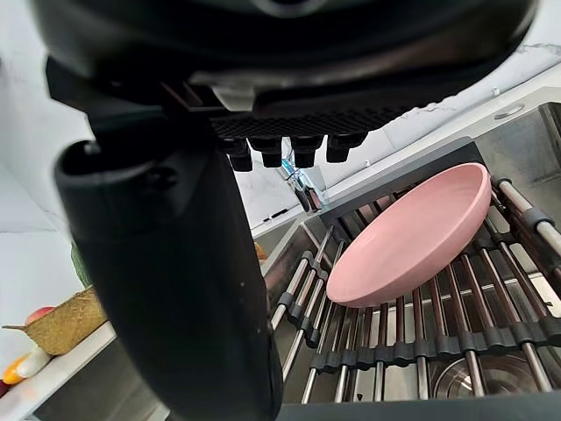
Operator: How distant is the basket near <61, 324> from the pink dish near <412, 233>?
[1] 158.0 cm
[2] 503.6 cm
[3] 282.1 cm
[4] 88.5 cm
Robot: [4]
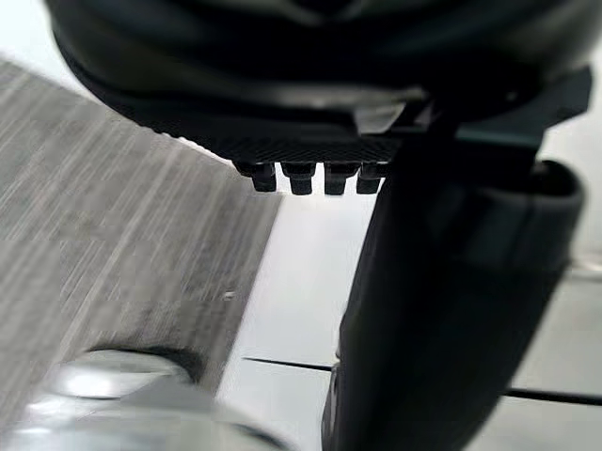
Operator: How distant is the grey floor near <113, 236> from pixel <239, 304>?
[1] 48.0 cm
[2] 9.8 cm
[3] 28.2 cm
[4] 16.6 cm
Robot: [3]
